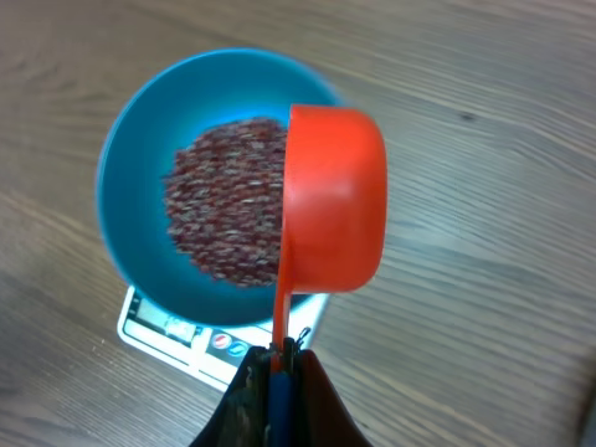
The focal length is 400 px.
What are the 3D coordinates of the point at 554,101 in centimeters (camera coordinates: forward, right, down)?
(30.8, 19.6, -9.4)

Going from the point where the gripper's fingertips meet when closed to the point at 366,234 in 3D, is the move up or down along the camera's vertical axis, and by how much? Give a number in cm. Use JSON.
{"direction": "up", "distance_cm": 3.2}

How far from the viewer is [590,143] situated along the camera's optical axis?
0.302 metres

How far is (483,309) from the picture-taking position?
0.306 meters

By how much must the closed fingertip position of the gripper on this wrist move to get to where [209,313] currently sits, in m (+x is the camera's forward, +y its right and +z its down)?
(0.155, -0.054, 0.022)

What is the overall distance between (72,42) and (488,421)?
48.6 centimetres

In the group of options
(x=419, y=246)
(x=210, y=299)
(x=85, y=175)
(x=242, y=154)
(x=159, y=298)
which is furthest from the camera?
(x=85, y=175)

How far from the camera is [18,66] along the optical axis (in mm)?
385

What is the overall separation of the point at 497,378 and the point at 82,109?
0.420 metres

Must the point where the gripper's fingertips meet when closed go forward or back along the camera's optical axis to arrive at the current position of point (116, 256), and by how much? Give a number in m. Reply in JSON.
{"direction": "forward", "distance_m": 0.151}

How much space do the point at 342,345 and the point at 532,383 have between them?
14.1 centimetres

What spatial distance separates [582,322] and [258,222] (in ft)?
0.809

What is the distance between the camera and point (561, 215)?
0.990ft

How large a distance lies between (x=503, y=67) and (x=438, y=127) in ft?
0.222

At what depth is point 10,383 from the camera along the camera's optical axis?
363mm

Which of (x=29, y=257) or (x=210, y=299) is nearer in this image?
(x=210, y=299)

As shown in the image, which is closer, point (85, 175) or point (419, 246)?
point (419, 246)

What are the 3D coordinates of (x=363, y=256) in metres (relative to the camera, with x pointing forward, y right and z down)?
(0.101, 0.016, 0.008)

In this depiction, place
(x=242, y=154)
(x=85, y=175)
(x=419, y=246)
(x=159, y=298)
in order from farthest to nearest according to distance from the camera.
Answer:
(x=85, y=175)
(x=419, y=246)
(x=242, y=154)
(x=159, y=298)

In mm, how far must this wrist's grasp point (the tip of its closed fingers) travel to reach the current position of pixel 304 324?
215

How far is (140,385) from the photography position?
34.4 centimetres

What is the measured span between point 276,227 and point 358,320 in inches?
4.15

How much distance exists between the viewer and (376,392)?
0.314 metres

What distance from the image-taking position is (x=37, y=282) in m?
0.366

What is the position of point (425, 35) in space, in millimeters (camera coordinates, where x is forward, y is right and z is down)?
(327, 103, -153)

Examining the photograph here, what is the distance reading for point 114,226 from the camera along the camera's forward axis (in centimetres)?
25.5
